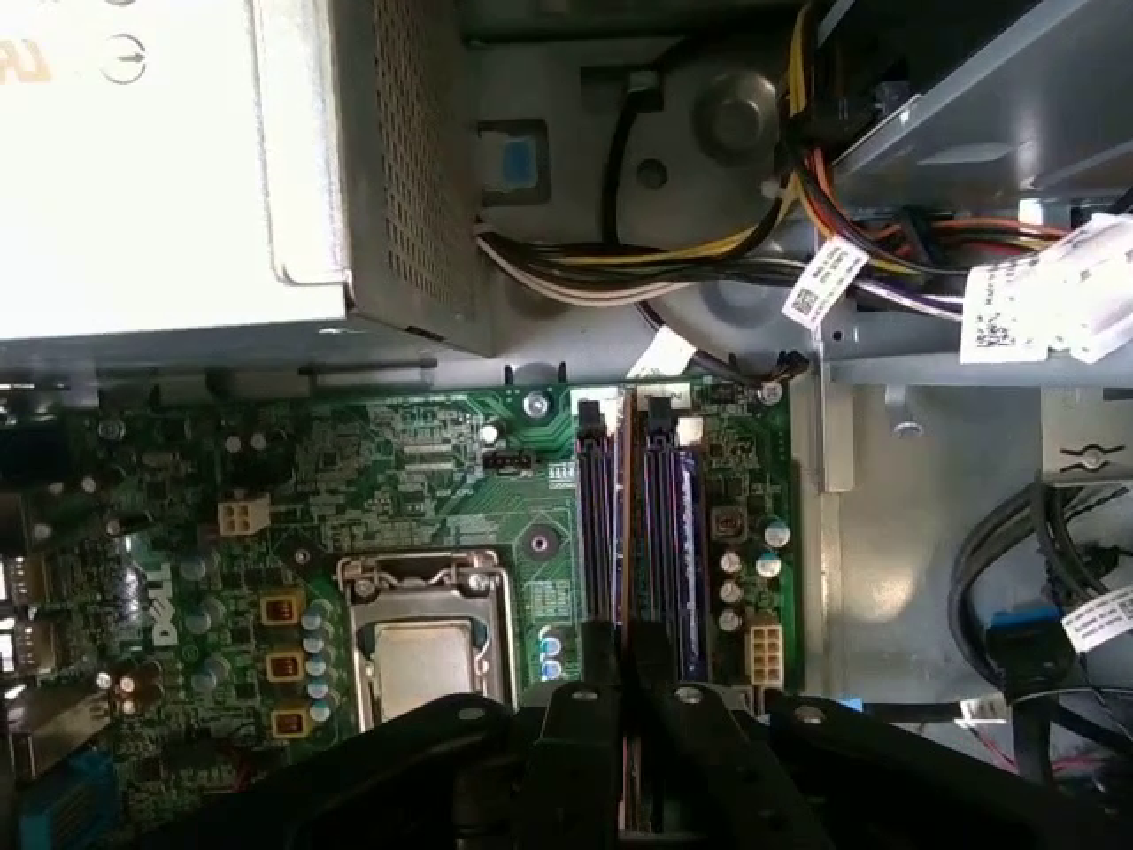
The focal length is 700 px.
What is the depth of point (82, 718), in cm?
22.0
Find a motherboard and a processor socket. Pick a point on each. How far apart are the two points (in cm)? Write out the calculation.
Motherboard: at (250, 583), depth ≈ 22.0 cm
Processor socket: at (431, 611), depth ≈ 21.7 cm
Difference in the image plane ≈ 5.9 cm
Depth difference = 22.0 − 21.7 = 0.3 cm
Straight-line distance = √(difference in the image plane² + depth difference²) = √(5.9² + 0.3²) = 5.9 cm
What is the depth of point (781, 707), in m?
0.110
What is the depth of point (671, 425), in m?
0.201
